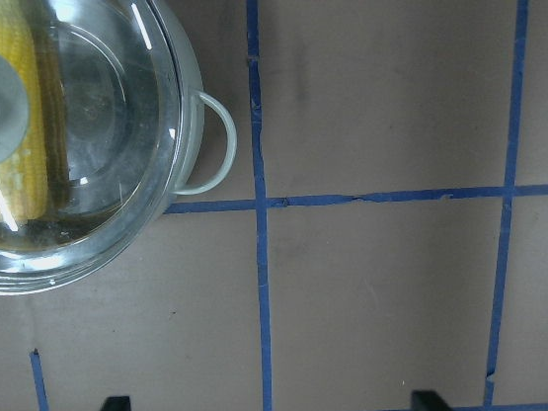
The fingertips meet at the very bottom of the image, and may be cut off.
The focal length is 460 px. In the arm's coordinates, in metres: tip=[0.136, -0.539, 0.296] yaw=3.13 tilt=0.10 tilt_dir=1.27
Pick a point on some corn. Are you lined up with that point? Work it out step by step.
Corn: at (2, 30)
Where the gripper would land: (255, 241)
Gap right in the image ≈ -0.185 m
Gap up in the image ≈ 0.177 m
Image right, in the arm's axes = (cos(yaw), sin(yaw)) = (cos(3.13), sin(3.13)) = (-1.000, 0.012)
Image up, in the arm's axes = (-sin(yaw), cos(yaw)) = (-0.012, -1.000)
Move = gap right × image right + gap up × image up = -0.185 × (-1.000, 0.012) + 0.177 × (-0.012, -1.000) = (0.183, -0.179) m
Target = tip + move = (0.136, -0.539) + (0.183, -0.179) = (0.319, -0.718) m
Length of the move = √(0.183² + (-0.179)²) = 0.256 m
Lined up (within 0.02 m)? 0.256 ≥ 0.02, so no
